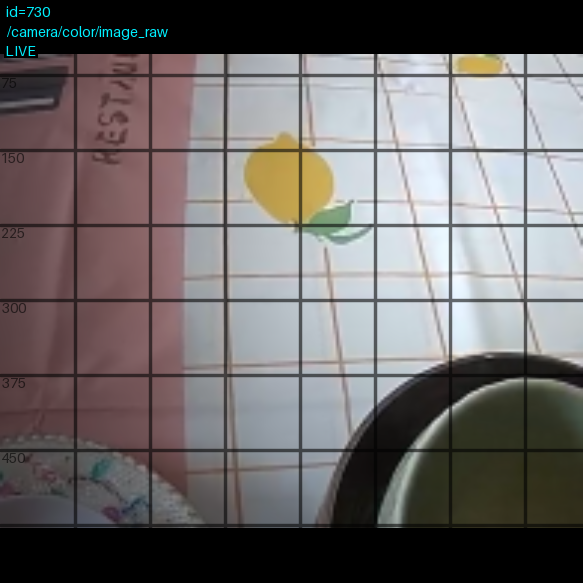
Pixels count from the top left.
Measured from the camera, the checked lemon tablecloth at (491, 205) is 34.9 centimeters away.
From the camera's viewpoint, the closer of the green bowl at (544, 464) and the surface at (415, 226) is the green bowl at (544, 464).
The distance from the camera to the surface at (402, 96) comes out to 39.6 centimeters.
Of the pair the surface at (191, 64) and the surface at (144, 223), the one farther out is the surface at (191, 64).
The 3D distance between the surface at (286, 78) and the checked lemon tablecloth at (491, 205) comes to 14.8 centimeters.
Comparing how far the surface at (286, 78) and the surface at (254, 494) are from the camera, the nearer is the surface at (254, 494).
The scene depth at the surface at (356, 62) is 41.3 centimeters.
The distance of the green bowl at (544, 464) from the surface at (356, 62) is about 31.2 centimeters.
